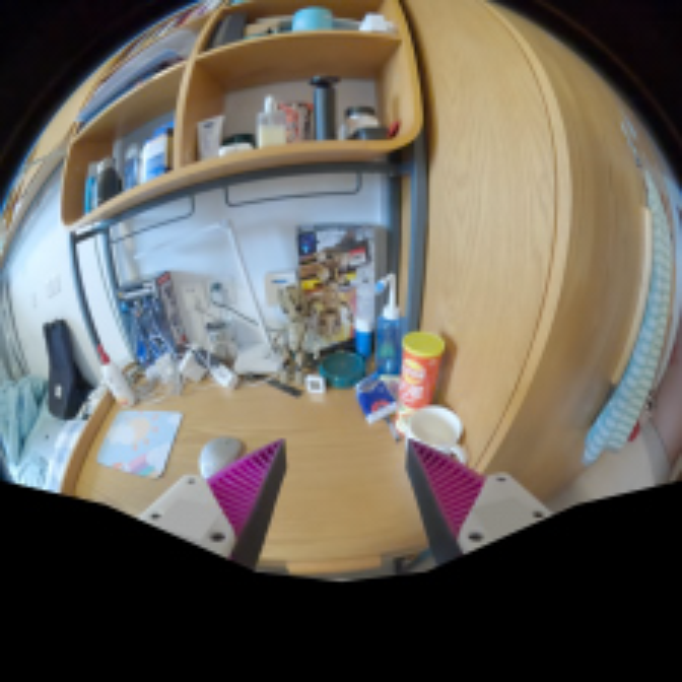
From where this photo was taken, how far away is the orange can?
=> 42.5 cm.
Point to the pale flat mat, then give the depth in cm.
=> (138,442), 47.1 cm
Can the camera see the curved wooden panel right now?
=> Yes.
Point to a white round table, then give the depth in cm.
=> I don't see the white round table anywhere in the frame.
